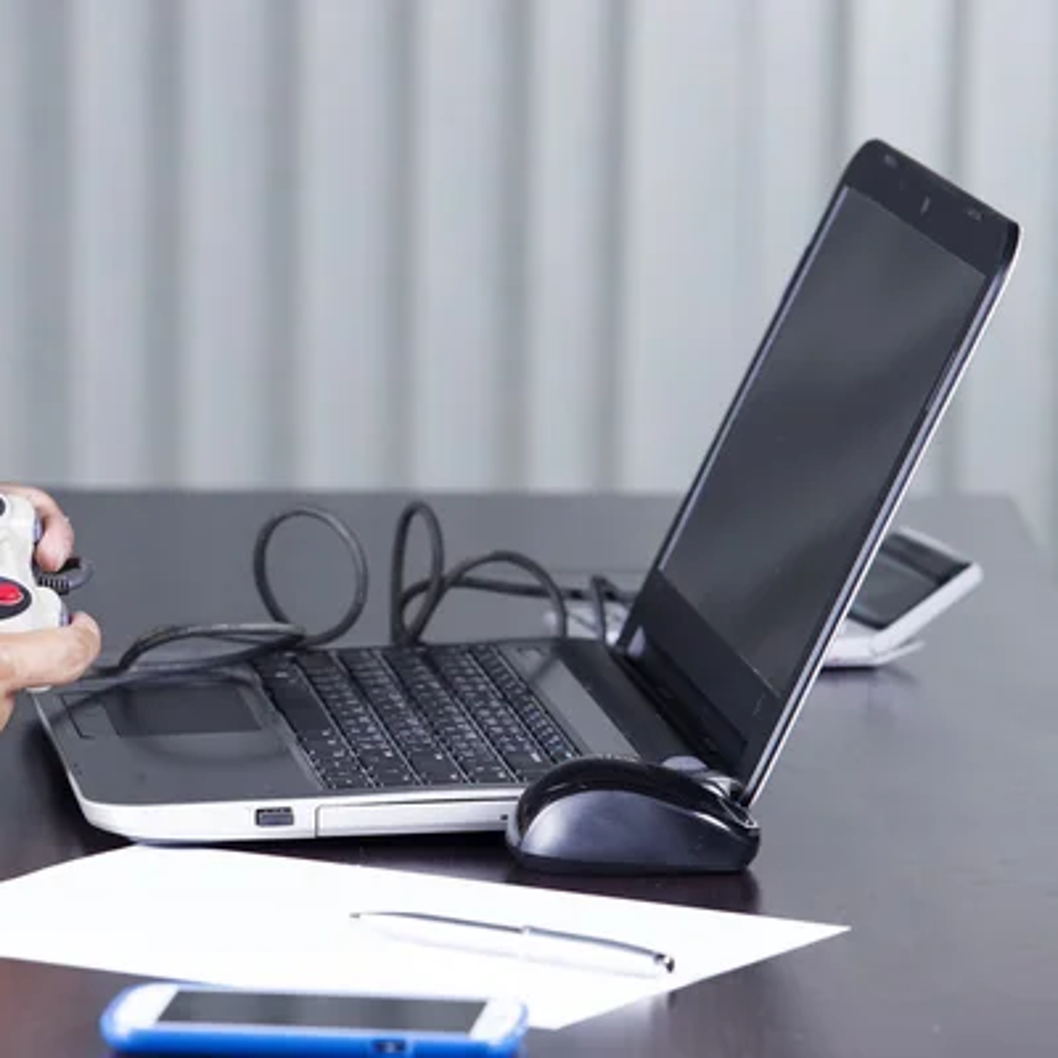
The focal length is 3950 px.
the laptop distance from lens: 6 feet.
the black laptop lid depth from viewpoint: 5 feet.
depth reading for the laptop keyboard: 5 feet.
